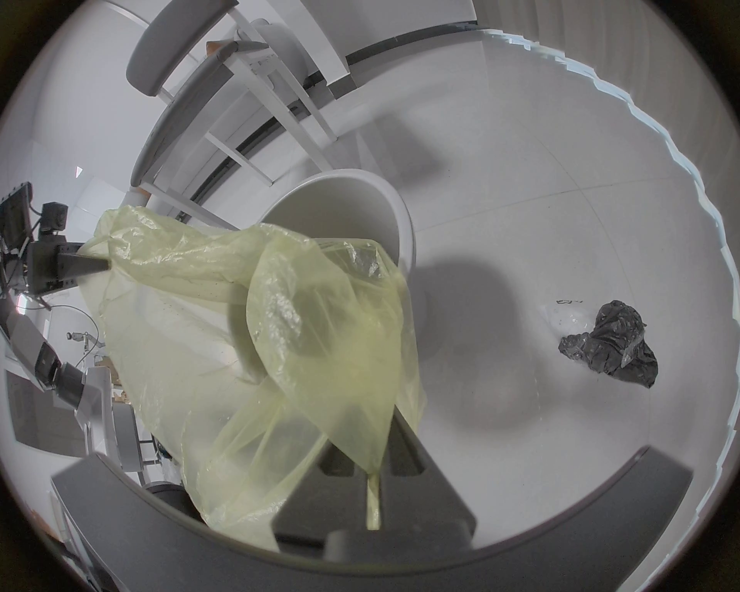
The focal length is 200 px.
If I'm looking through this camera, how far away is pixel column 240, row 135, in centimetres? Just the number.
84.8

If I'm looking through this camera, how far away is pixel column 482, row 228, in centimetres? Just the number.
34.4

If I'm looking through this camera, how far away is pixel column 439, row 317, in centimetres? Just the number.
34.1

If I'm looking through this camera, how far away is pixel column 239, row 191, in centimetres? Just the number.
90.6

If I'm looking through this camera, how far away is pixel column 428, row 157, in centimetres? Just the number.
44.3

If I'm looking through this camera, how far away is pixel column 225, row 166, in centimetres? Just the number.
116.8

